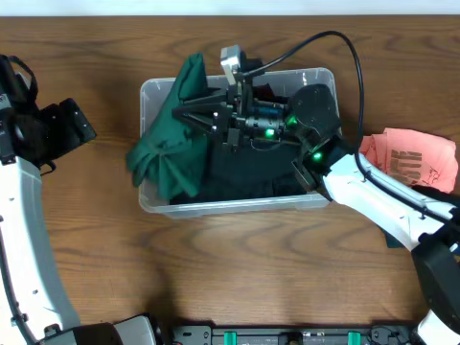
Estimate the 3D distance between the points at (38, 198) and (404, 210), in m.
0.399
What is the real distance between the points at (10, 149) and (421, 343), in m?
0.628
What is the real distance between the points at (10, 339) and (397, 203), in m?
0.412
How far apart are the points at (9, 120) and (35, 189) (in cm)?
7.5
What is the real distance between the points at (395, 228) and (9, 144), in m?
0.424
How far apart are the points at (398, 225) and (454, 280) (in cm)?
8.4
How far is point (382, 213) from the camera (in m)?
0.520
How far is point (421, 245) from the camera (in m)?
0.452
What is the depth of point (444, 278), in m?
0.440
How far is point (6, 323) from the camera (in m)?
0.386
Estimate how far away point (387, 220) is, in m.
0.520
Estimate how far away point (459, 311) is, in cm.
44.8
